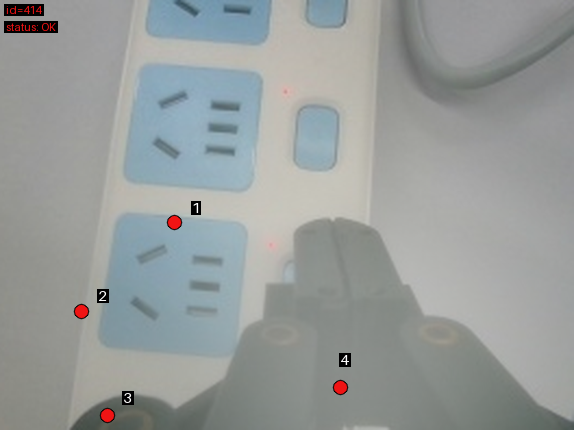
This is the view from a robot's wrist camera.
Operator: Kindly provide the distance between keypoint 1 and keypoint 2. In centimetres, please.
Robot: 5.1
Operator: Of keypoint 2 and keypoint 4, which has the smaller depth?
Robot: keypoint 4
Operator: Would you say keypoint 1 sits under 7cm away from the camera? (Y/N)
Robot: N
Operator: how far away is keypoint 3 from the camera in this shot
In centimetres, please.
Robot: 5.8
